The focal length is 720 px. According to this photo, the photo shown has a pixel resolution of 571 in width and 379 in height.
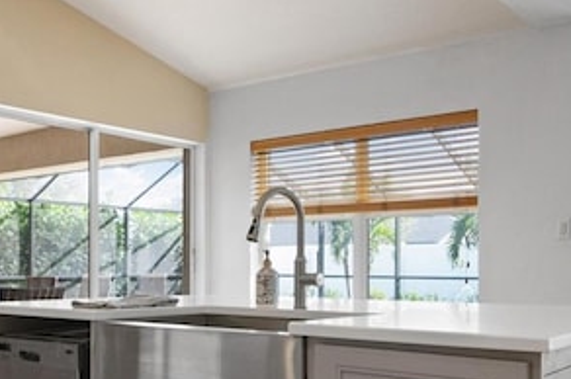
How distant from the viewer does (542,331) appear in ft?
4.69

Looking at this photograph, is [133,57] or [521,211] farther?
[133,57]

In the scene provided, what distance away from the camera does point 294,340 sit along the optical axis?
1722mm

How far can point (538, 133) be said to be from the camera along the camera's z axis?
4.14m

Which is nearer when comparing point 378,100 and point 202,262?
point 378,100

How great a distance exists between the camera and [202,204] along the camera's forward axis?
594cm

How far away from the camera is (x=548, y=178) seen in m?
4.07

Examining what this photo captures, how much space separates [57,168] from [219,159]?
138 cm

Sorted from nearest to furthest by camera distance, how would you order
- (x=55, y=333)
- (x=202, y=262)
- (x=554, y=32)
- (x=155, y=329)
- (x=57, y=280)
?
(x=155, y=329) < (x=55, y=333) < (x=554, y=32) < (x=57, y=280) < (x=202, y=262)

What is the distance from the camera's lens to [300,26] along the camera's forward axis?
4.76 m

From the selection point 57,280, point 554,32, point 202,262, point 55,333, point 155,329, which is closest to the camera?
point 155,329

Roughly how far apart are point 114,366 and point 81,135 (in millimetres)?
3250

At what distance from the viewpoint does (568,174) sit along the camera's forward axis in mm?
3985

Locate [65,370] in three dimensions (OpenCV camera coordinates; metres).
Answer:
(-0.70, 0.58, 2.32)

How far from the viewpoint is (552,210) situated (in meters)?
4.03

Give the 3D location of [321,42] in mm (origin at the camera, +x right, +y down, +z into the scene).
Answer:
(251, -974, 4897)

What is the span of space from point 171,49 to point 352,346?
4.16m

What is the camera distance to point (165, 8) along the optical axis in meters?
4.85

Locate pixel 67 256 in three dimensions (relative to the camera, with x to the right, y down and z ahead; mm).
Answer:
(-1468, 468, 4965)

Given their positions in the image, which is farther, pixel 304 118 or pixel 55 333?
pixel 304 118

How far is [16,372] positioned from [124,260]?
286cm

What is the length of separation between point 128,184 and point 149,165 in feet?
0.94

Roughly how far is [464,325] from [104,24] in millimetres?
4205
